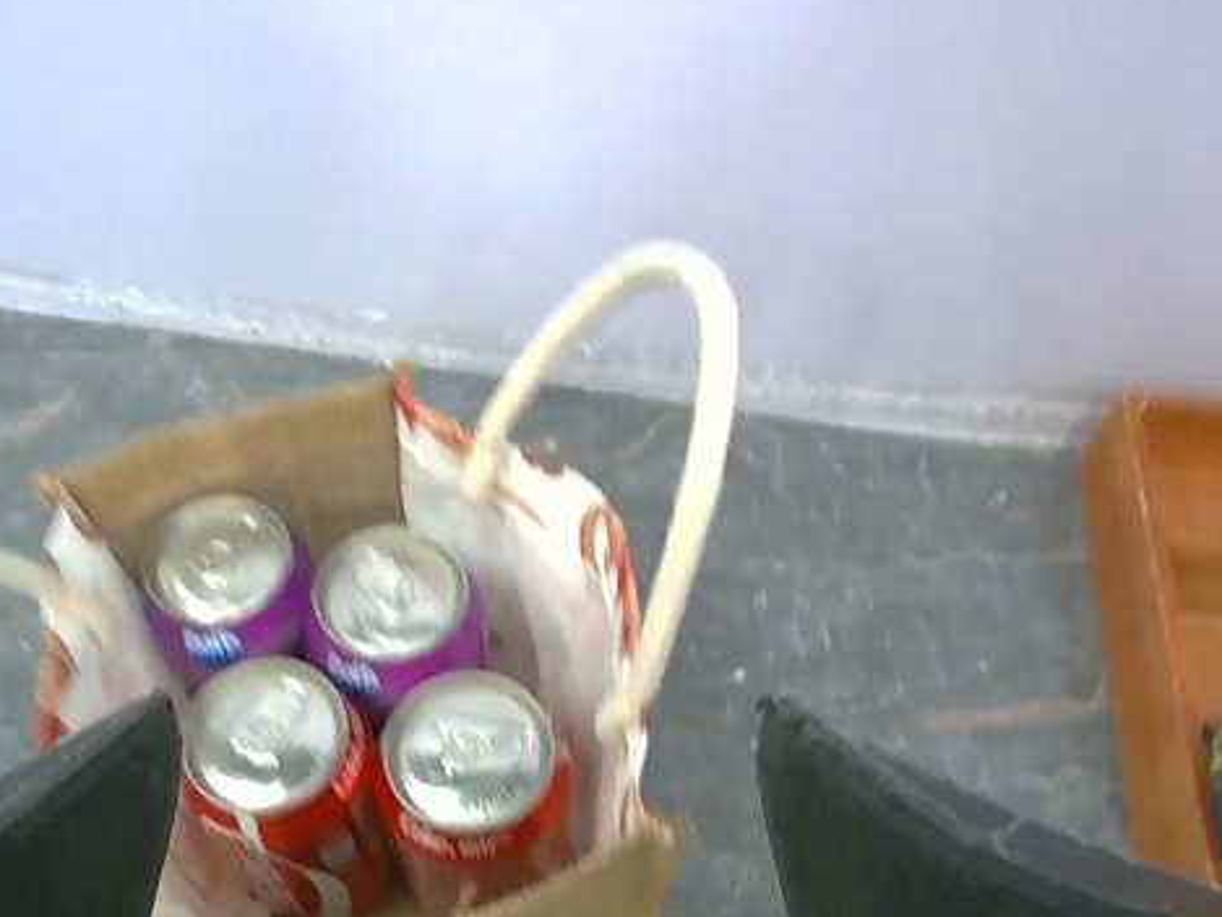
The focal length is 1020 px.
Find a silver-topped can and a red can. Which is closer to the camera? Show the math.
Silver-topped can: at (225, 569), depth ≈ 36.7 cm
Red can: at (472, 764), depth ≈ 31.9 cm
Compare the depths: 31.9 < 36.7
Closer: red can
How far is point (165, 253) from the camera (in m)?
0.577
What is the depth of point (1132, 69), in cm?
38.5
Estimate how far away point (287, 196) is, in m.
0.523
